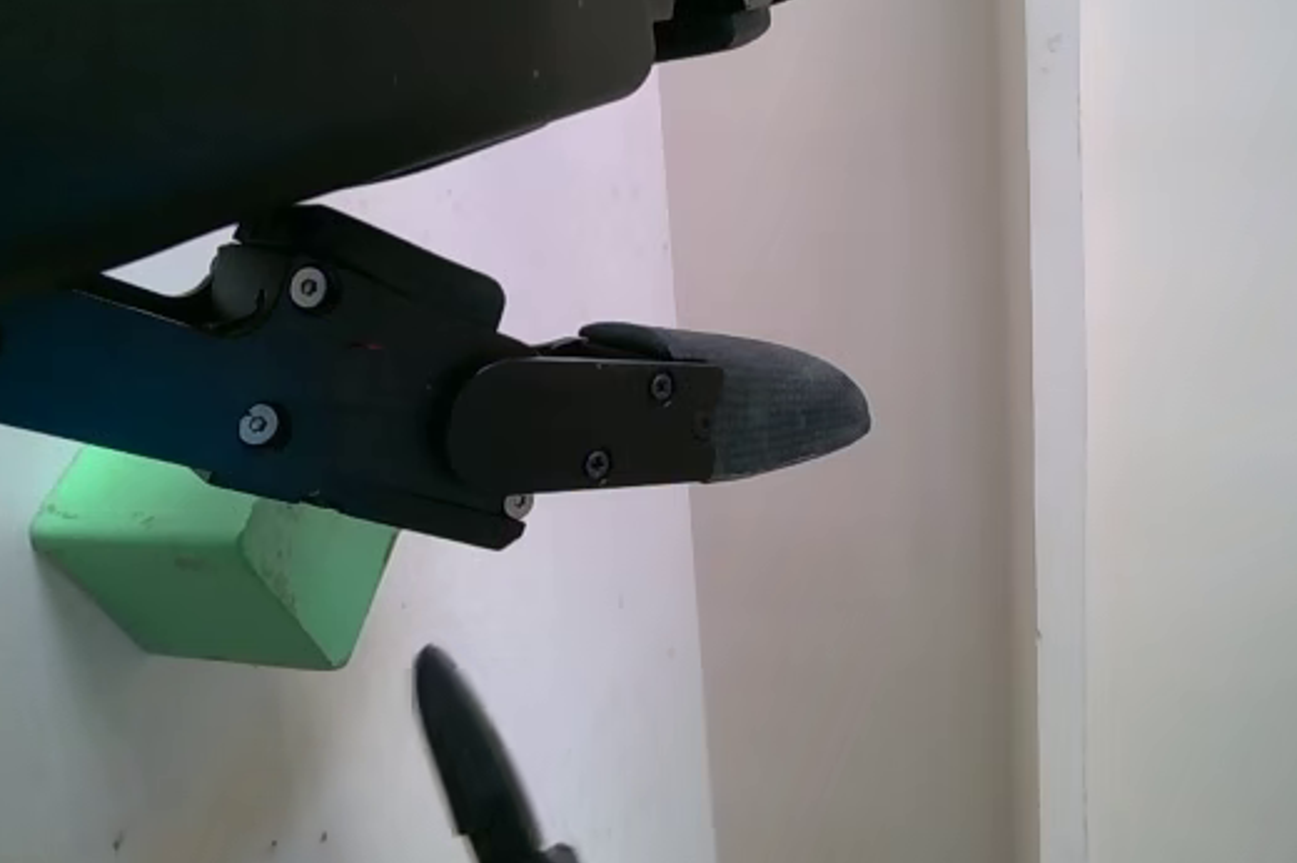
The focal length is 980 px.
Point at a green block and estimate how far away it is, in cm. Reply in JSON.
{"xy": [225, 572], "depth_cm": 16.1}
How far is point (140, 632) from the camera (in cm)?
19.1
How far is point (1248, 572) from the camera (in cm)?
59.3
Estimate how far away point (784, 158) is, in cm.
56.7
